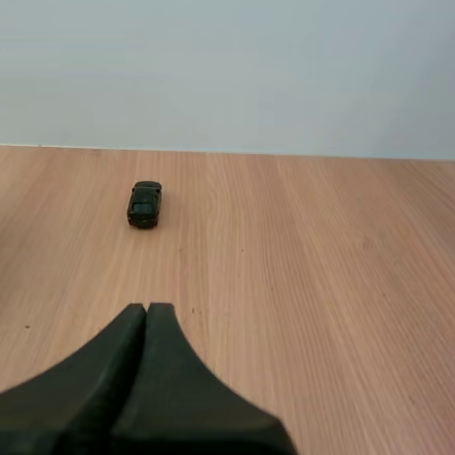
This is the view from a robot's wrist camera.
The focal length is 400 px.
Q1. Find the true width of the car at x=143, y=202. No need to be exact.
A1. 3 centimeters or so.

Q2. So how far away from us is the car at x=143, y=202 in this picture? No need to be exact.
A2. 36 centimeters, roughly.

